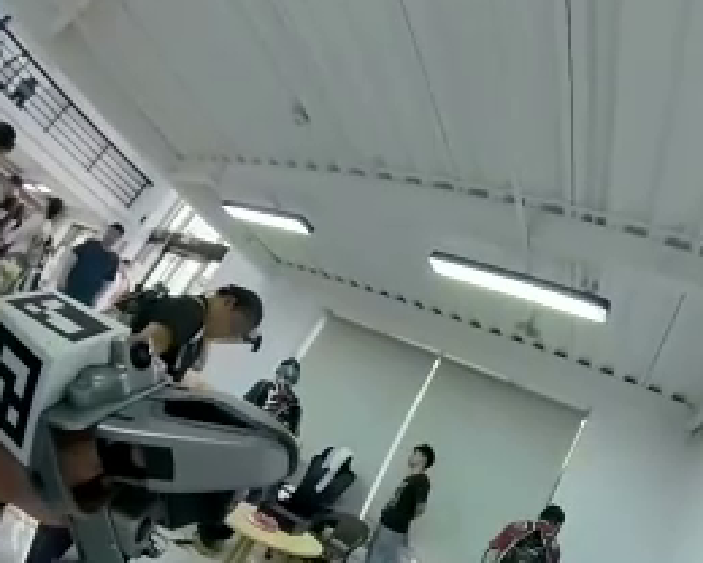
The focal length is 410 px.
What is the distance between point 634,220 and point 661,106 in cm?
62.1

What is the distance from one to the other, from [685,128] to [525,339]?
2.574 m

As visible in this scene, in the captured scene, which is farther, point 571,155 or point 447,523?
point 447,523

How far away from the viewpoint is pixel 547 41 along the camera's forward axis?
137.0cm

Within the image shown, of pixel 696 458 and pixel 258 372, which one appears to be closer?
pixel 696 458

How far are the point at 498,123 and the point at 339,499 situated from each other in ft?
11.637

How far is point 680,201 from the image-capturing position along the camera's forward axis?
142.4cm

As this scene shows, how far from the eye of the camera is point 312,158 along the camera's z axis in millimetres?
3054

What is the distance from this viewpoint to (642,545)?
6.779 ft

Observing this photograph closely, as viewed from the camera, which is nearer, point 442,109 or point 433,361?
point 442,109

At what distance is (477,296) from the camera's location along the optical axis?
333.4cm

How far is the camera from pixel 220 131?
3431 millimetres

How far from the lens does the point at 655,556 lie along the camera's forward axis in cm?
195.8

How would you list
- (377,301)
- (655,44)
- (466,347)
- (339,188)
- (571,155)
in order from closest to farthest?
(655,44), (571,155), (339,188), (466,347), (377,301)

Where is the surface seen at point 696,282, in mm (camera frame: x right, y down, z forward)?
(1520, -100, 1455)

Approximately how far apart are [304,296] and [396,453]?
91.05 inches

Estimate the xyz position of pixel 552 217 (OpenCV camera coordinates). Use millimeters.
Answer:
(1004, -378, 2005)

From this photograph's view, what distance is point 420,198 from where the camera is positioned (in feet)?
8.235

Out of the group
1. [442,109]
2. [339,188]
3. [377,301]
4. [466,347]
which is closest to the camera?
[442,109]

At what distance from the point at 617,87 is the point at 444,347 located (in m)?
2.998

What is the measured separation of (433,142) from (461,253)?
958 millimetres

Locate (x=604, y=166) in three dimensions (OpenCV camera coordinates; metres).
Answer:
(1.033, -0.566, 1.593)

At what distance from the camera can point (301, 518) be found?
3.363m
